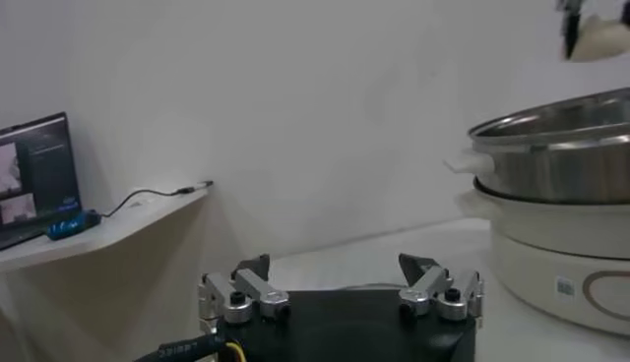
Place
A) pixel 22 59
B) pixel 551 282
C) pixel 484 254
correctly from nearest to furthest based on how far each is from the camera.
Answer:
1. pixel 551 282
2. pixel 484 254
3. pixel 22 59

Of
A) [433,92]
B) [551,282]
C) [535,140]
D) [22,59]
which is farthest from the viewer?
[22,59]

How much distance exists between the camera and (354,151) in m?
0.727

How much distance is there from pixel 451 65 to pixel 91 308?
3.545ft

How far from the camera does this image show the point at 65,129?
760mm

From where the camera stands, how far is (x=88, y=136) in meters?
0.783

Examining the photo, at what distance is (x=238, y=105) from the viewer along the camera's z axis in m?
0.732

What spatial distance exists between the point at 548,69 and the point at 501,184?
0.446 meters

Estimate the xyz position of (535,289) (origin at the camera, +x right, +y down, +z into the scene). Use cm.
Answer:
(25.0, 12.1, 36.8)

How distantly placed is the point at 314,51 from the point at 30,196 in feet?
2.480

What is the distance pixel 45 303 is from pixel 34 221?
0.269m

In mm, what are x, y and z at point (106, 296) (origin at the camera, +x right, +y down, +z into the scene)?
(-562, 299, 852)

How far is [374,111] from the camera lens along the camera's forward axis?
2.316 ft

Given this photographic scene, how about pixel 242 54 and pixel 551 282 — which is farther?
pixel 242 54

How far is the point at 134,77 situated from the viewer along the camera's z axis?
0.743m

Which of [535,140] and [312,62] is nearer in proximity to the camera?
[535,140]

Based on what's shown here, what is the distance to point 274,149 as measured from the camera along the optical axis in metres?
0.742

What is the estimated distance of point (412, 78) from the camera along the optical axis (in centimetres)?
68.5

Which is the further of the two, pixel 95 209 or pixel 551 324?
pixel 95 209

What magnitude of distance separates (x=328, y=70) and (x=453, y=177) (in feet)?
1.190

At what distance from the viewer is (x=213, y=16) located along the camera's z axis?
2.299 ft

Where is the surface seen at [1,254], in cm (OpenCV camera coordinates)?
(-53.1, 11.8, 53.8)

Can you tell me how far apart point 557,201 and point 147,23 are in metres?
0.829
